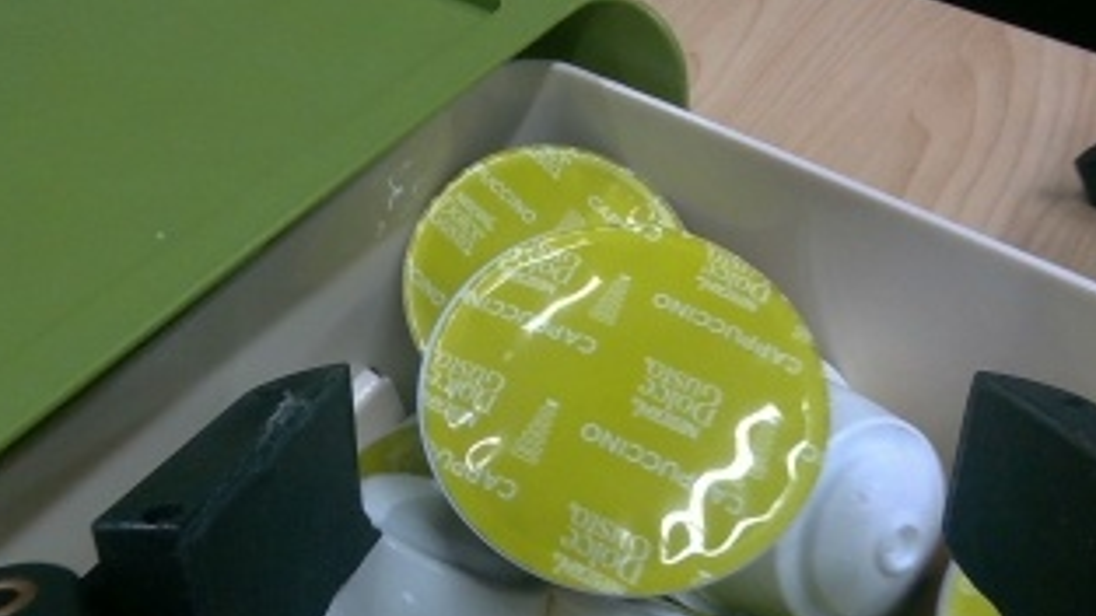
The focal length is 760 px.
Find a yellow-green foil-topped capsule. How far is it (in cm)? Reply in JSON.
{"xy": [625, 407], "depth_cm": 9.7}
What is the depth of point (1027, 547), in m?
0.08
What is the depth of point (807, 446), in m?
0.10
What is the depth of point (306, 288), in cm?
11.9
